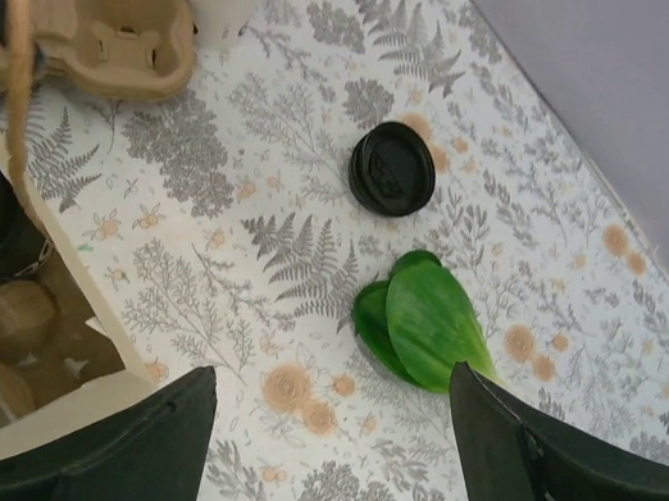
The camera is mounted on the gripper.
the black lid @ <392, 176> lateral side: Right.
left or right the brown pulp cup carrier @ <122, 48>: Left.
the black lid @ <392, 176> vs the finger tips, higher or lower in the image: Higher.
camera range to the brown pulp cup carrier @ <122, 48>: 448 millimeters.
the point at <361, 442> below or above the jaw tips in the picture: Below.
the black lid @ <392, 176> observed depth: 509 millimeters.
